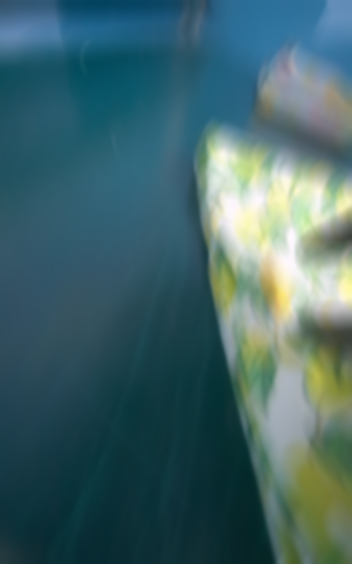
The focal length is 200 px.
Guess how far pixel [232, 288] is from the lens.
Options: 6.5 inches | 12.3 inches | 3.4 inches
3.4 inches
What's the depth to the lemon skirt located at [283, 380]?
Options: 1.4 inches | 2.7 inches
2.7 inches
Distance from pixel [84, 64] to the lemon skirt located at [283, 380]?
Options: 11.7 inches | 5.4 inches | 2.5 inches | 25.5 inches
11.7 inches
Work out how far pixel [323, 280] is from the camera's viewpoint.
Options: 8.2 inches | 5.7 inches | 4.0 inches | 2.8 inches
4.0 inches
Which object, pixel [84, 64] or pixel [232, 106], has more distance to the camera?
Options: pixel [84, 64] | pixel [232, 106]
pixel [232, 106]
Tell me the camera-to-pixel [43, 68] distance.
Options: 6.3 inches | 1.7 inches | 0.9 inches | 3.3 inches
6.3 inches
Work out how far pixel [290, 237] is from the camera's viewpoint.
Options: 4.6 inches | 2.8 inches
4.6 inches
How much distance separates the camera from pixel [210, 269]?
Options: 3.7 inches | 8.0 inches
3.7 inches
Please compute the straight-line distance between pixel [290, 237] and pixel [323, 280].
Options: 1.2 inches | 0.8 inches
1.2 inches
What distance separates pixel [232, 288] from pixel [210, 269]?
0.6 inches
